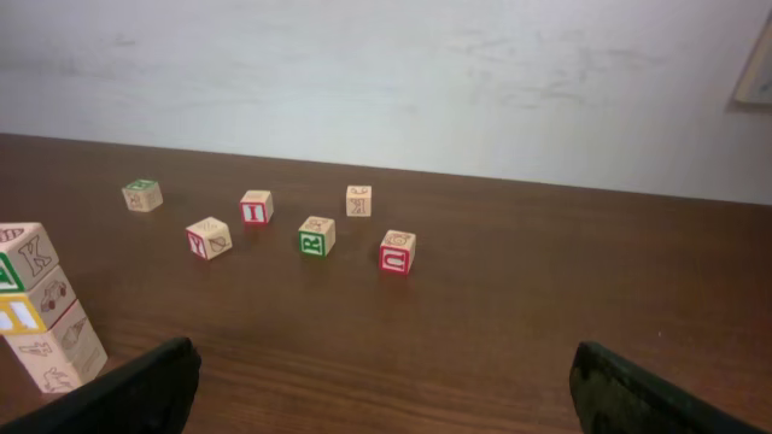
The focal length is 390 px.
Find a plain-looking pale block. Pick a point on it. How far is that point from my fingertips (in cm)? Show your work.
Where the fingertips would meet: pixel (381, 359), depth: about 9.5 cm
Plain-looking pale block: pixel (210, 241), depth: about 40.0 cm
Ahead = object depth - fingertip depth = 40.0 - 9.5 = 30.5 cm
Right of the fingertips: about -17.6 cm
Down from the fingertips: about -0.8 cm
Straight-line distance = sqrt(ahead^2 + right^2 + down^2) = sqrt(30.5^2 + (-17.6)^2 + (-0.8)^2) = 35.2 cm
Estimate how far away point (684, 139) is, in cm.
54.2
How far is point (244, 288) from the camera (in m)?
0.370
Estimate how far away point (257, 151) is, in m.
0.664
